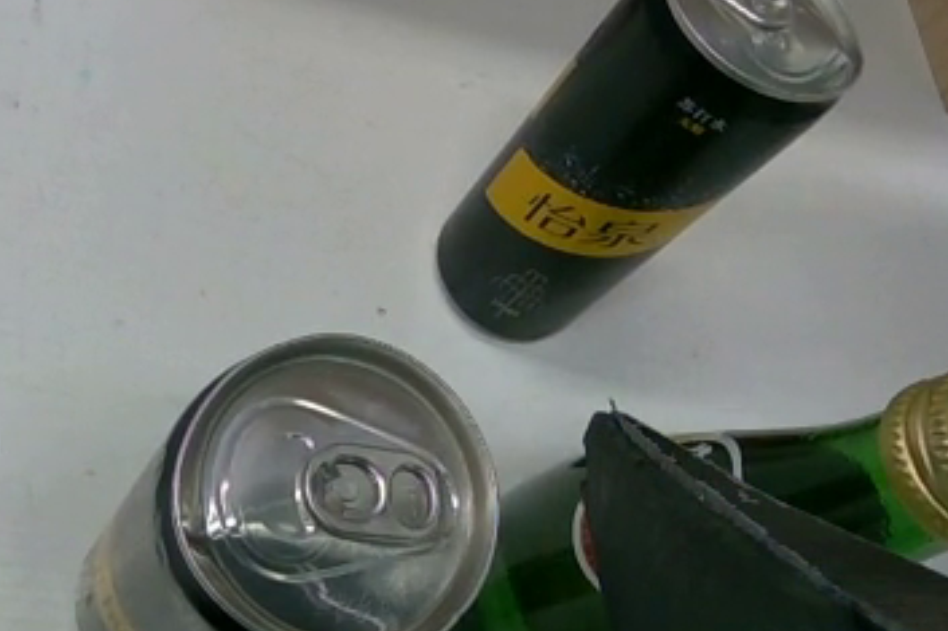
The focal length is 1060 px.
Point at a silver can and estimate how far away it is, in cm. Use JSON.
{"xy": [302, 541], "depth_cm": 16.4}
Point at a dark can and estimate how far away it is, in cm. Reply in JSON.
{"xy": [723, 52], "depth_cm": 24.3}
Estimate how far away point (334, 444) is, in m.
0.17
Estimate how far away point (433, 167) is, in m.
0.39
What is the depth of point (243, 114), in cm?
37.3
